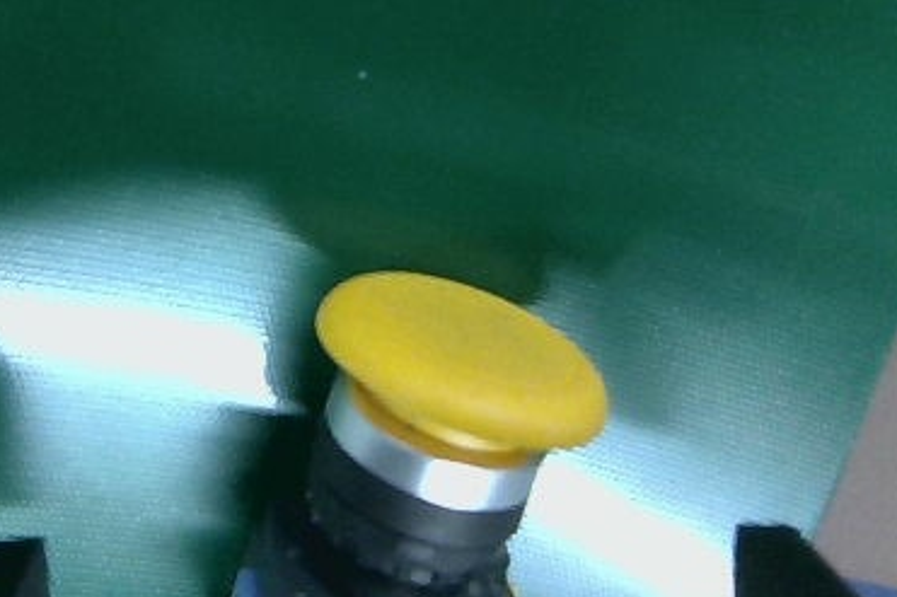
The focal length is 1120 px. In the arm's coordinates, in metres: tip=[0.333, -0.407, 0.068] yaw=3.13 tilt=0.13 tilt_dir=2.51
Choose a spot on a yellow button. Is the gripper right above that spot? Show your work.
Yellow button: pixel (470, 368)
Spot straight below the gripper: (382, 557)
Error right in the picture: about 0.009 m
Error up in the picture: about 0.034 m
Picture right, in the arm's axes = (cos(yaw), sin(yaw)) = (cos(3.13), sin(3.13)) = (-1.000, 0.012)
Picture up, in the arm's axes = (-sin(yaw), cos(yaw)) = (-0.012, -1.000)
Move = error right * picture right + error up * picture up = 0.009 * (-1.000, 0.012) + 0.034 * (-0.012, -1.000) = (-0.009, -0.034) m
New position = tip + move = (0.333, -0.407) + (-0.009, -0.034) = (0.324, -0.441) m
Distance to move = sqrt((-0.009)^2 + (-0.034)^2) = 0.035 m
Lined up (within 0.02 m)? 0.035 >= 0.02, so no
